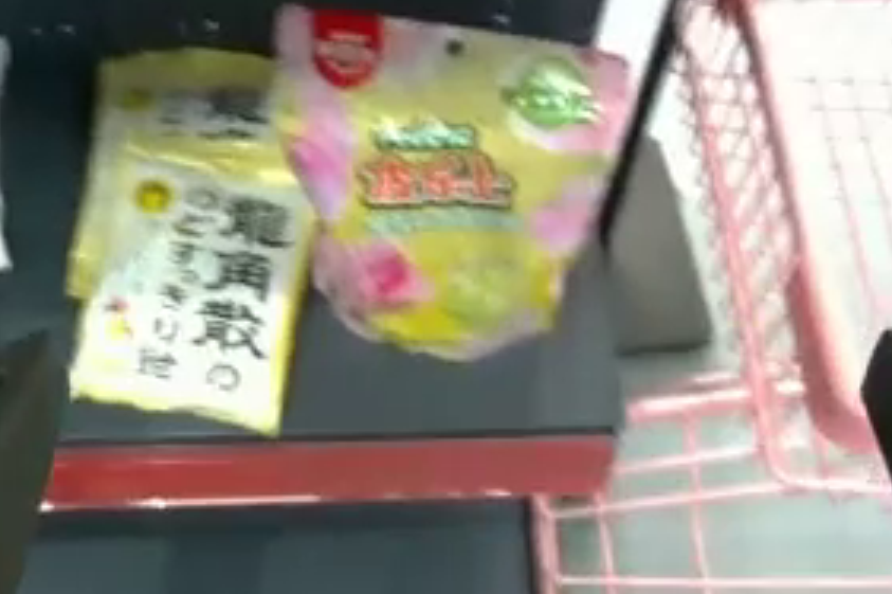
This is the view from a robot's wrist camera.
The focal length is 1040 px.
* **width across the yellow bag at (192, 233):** 0.122 m.
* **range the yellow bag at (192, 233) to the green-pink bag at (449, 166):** 0.195 m.
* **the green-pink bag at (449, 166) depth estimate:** 0.534 m.
